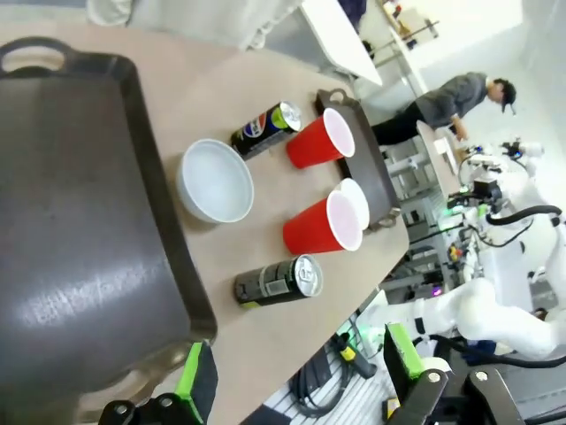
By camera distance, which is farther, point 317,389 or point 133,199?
point 317,389

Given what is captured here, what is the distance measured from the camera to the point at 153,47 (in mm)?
436

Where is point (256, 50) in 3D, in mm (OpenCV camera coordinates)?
(-44, -377, 651)

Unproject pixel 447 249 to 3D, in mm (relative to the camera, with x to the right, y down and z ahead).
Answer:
(1291, 223, 2168)

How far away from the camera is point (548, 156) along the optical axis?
2.980 metres

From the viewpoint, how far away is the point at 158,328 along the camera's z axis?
345 mm

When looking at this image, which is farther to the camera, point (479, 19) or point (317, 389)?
point (479, 19)

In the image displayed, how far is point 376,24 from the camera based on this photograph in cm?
356.4

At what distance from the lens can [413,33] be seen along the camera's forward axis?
11.401 feet

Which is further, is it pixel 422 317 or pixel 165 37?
pixel 422 317

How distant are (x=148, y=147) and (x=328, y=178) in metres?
0.454

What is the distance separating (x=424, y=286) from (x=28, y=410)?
2520 mm

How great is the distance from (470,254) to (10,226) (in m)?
2.599

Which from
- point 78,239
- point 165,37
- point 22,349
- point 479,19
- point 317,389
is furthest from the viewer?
point 479,19

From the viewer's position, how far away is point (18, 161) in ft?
0.846

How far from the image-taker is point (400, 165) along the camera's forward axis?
237.5cm

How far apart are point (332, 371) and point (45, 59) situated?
0.910m

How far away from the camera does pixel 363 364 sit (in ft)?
2.765

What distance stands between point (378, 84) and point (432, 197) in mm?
1226

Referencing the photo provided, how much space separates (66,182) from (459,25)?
14.778 feet

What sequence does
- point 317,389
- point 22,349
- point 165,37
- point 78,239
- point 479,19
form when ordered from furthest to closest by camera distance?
point 479,19
point 317,389
point 165,37
point 78,239
point 22,349

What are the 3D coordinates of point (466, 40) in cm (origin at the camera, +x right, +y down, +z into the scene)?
(238.8, -224.2, 307.3)

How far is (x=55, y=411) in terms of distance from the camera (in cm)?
21.9
